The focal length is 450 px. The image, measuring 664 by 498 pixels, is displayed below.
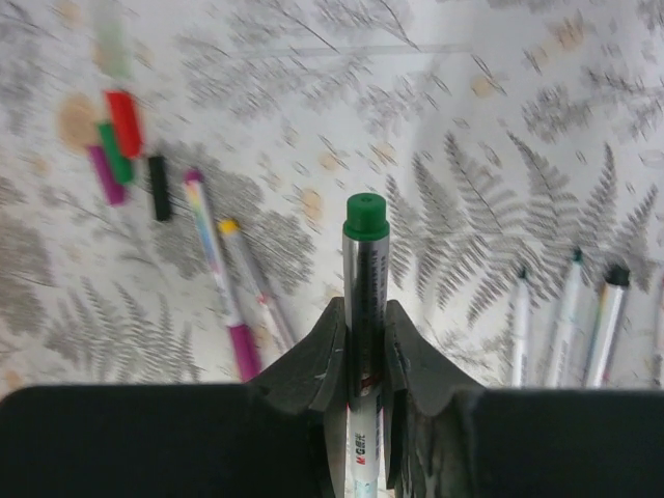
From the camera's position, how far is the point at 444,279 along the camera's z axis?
0.777ft

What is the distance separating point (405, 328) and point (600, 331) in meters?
0.151

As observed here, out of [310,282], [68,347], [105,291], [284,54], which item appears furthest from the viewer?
[68,347]

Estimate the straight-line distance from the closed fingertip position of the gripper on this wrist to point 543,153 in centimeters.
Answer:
12.2

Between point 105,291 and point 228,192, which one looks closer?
point 228,192

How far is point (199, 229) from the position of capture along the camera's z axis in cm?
29.5

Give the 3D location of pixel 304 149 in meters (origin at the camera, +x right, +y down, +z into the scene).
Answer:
(-0.015, -0.055, 0.253)

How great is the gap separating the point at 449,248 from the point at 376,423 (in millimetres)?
121

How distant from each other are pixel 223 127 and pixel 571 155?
0.190 meters

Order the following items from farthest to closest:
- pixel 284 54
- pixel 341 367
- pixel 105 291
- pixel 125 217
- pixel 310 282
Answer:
pixel 105 291
pixel 125 217
pixel 310 282
pixel 284 54
pixel 341 367

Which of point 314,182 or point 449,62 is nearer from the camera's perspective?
point 449,62

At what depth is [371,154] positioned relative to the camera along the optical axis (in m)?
0.238

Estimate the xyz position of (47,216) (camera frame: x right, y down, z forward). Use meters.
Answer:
(-0.211, -0.024, 0.350)

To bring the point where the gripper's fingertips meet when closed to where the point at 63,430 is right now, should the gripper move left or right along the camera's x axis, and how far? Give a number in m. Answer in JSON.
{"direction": "left", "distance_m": 0.031}

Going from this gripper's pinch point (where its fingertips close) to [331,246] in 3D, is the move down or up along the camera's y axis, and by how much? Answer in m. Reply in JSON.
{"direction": "up", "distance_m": 0.021}

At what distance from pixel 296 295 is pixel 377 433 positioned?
0.148 meters

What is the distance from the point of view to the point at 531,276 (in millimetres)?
218

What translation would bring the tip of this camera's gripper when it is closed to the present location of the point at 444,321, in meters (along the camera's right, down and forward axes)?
(0.050, 0.020, 0.093)

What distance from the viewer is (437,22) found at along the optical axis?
0.210 meters

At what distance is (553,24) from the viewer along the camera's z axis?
0.626 ft

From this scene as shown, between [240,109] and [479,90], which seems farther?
[240,109]

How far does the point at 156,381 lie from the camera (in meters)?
0.345

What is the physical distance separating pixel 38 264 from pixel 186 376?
0.151 m

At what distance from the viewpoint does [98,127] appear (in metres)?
0.297

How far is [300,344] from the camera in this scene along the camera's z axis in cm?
10.2

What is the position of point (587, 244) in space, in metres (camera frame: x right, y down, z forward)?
(0.122, -0.002, 0.204)

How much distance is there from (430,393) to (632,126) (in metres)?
0.181
